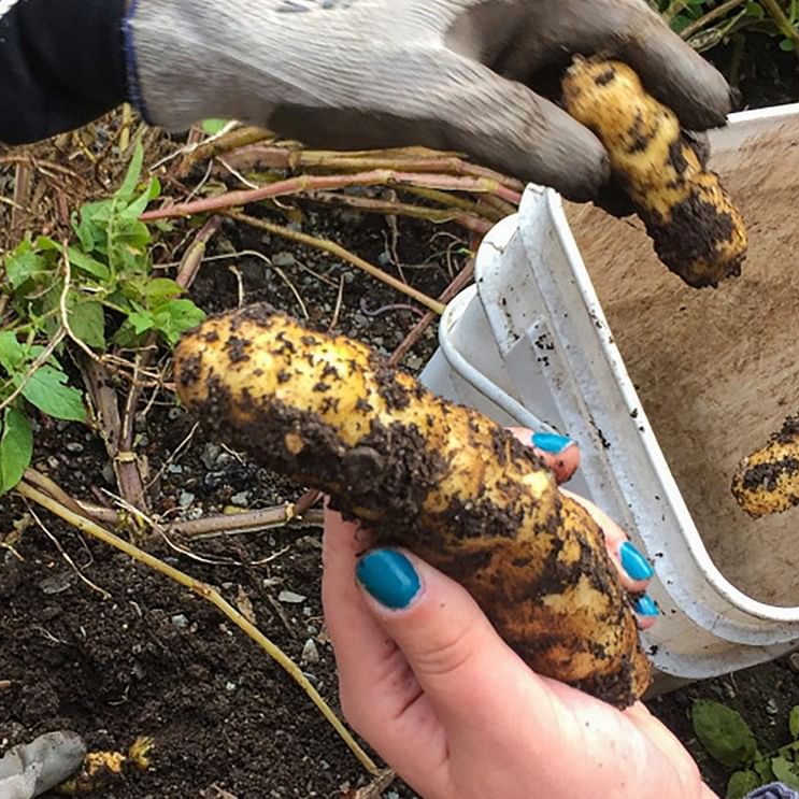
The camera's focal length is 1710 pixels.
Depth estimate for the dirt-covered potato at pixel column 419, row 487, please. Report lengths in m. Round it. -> 0.44 m
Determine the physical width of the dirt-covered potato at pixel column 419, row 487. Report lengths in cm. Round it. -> 4 cm
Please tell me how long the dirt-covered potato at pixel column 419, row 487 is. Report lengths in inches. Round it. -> 6 in
